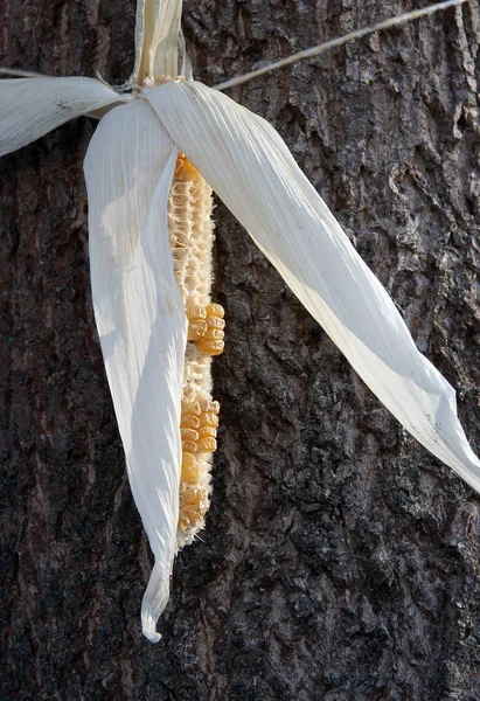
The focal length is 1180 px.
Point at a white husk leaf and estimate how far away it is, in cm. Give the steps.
Position in the image: (140, 320)
Opposite edges: (126, 105), (154, 638)
Size in pixels = √((154 − 126)² + (638 − 105)²) = 534 px
Physical size ≈ 23.7 cm
Distance = focal length × physical size ÷ size in pixels = 1180 × 23.7 ÷ 534 = 52.4 cm
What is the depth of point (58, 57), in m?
0.62
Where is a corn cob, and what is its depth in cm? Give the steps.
Position in the image: (200, 339)
Opposite edges: (186, 157), (193, 539)
Size in pixels = √((193 − 186)² + (539 − 157)²) = 382 px
Physical size ≈ 17.7 cm
Distance = focal length × physical size ÷ size in pixels = 1180 × 17.7 ÷ 382 = 54.7 cm
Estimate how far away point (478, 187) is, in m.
0.61
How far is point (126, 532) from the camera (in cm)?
57.4
